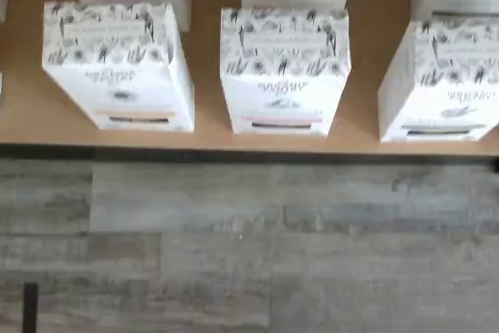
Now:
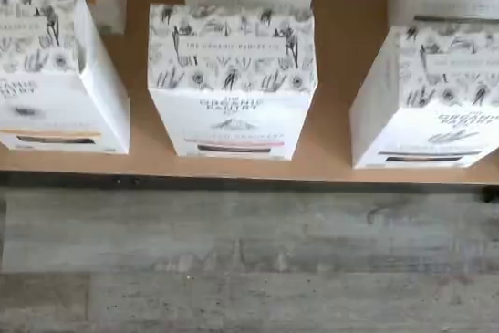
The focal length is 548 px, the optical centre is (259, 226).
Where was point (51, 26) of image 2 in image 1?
[148, 27]
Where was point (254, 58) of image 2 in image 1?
[301, 49]
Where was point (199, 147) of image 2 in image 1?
[253, 124]
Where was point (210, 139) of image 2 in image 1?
[263, 116]
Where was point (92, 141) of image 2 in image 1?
[168, 121]
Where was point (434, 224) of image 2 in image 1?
[450, 193]
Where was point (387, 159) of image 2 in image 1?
[408, 132]
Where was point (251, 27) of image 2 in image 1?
[299, 25]
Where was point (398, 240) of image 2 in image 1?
[419, 206]
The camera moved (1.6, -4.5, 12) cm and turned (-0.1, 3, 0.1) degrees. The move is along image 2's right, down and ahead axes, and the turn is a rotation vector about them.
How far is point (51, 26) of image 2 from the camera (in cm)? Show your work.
Same point in image 1: (148, 27)
Lens distortion: small
With the camera's turn undone = (148, 27) rotated by (0.1, -3, -0.1) degrees = (117, 24)
Parallax in x = 117 - 51 = 66 px
Pixels from centre = 117 - 259 = -142 px
Depth = (focal length * move right - pixels from centre * move ahead) / parallax = (548 * 1.6 - (-142) * 12) / 66 = (876.8 - (-1704)) / 66 = 2580.8 / 66 = 39.1 cm
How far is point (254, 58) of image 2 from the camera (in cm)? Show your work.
Same point in image 1: (301, 49)
Lens distortion: small
With the camera's turn undone = (301, 49) rotated by (0.1, -3, -0.1) degrees = (272, 48)
Parallax in x = 272 - 254 = 18 px
Pixels from centre = 272 - 259 = 13 px
Depth = (focal length * move right - pixels from centre * move ahead) / parallax = (548 * 1.6 - 13 * 12) / 18 = (876.8 - 156) / 18 = 720.8 / 18 = 40.0 cm
